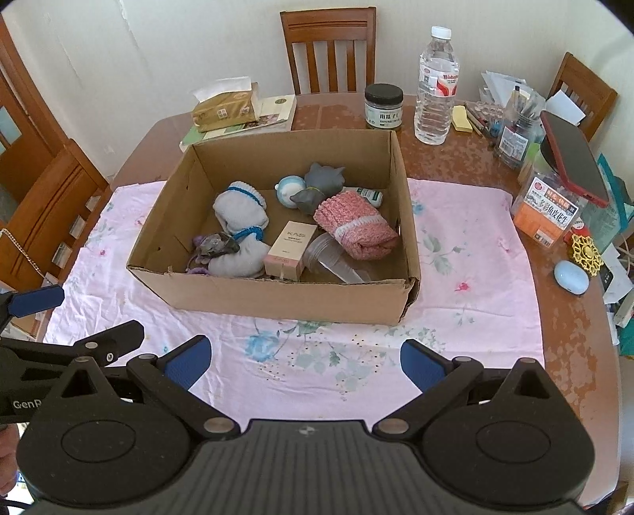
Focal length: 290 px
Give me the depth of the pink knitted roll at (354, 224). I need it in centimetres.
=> The camera is 30.0 cm from the pink knitted roll at (354, 224).
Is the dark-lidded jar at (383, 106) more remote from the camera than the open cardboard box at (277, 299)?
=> yes
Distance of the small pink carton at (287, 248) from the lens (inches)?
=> Roughly 13.5 in.
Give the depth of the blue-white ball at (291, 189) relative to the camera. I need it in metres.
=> Somewhere near 0.385 m.
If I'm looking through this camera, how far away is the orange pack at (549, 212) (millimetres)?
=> Depth: 283 mm.
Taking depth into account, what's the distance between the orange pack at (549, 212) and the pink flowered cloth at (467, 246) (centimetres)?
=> Approximately 13.0 cm.
